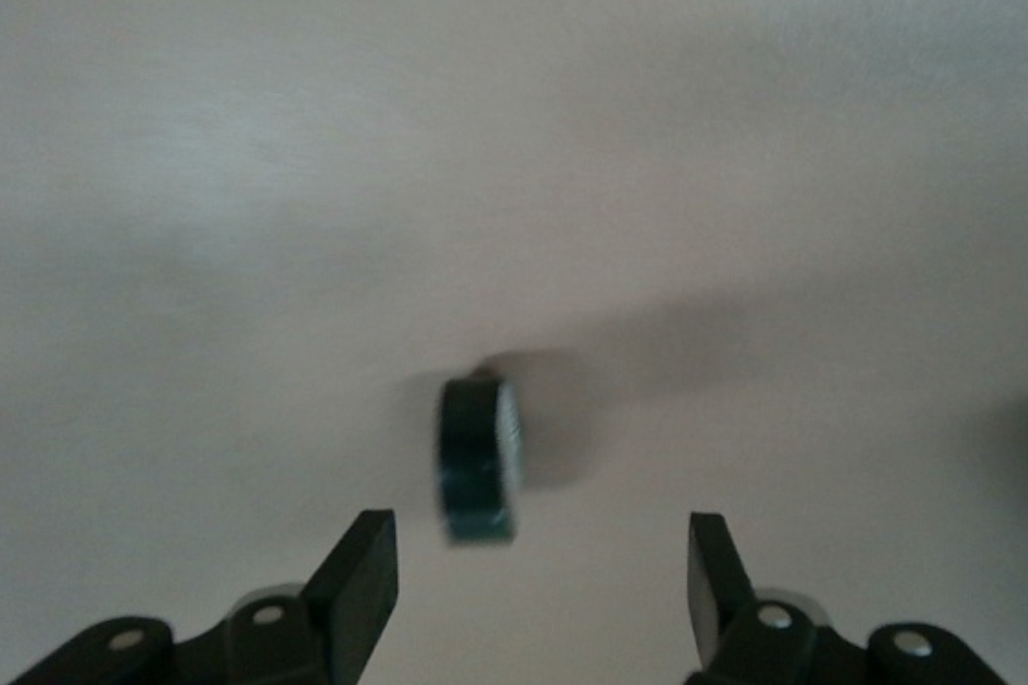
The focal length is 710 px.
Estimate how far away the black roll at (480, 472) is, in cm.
20.6
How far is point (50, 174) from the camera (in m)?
0.223
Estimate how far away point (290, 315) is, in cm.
23.5
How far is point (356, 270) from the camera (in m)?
0.231
